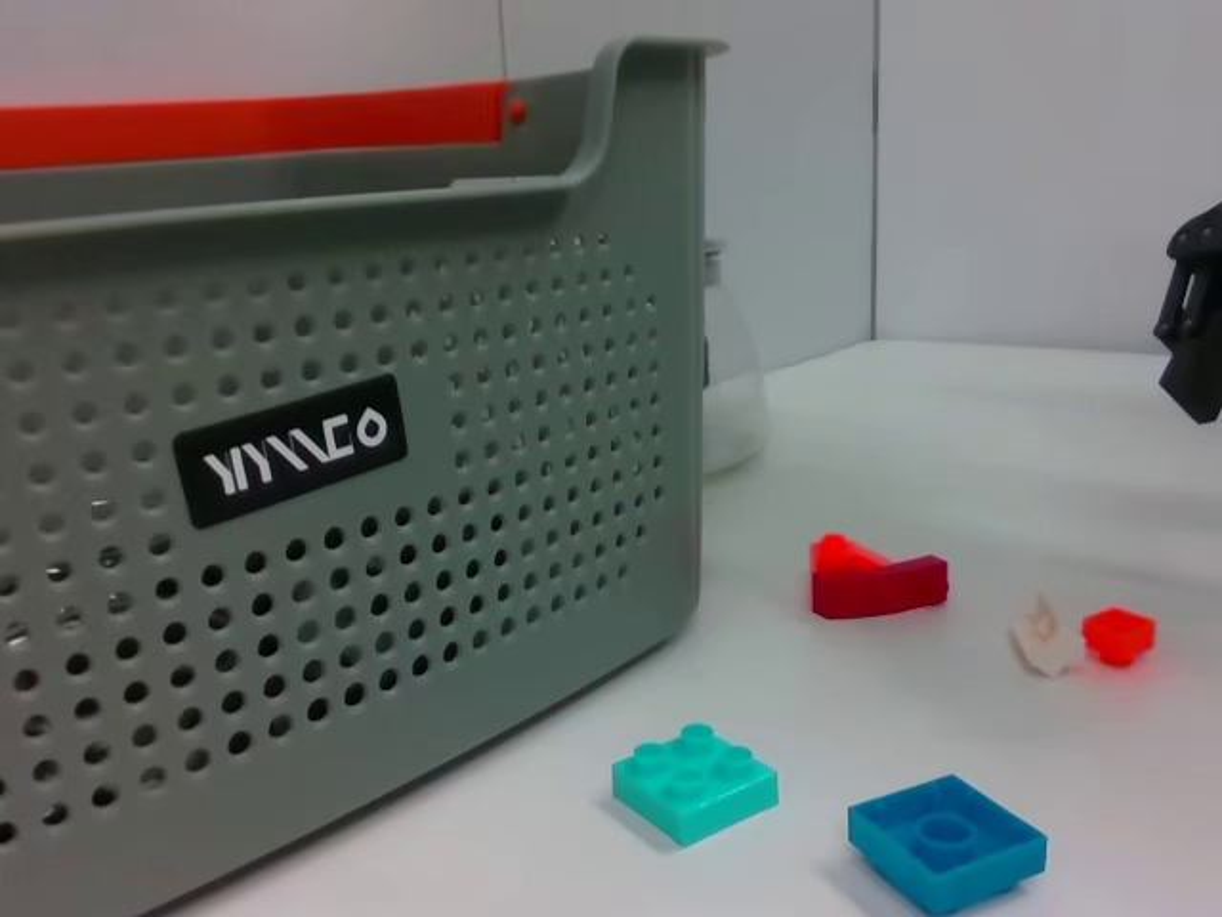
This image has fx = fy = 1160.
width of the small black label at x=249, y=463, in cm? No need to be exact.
2

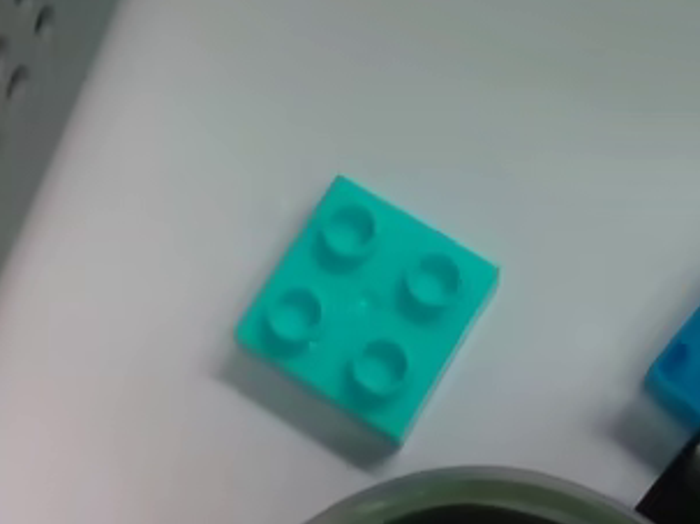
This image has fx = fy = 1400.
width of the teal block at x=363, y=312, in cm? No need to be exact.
3

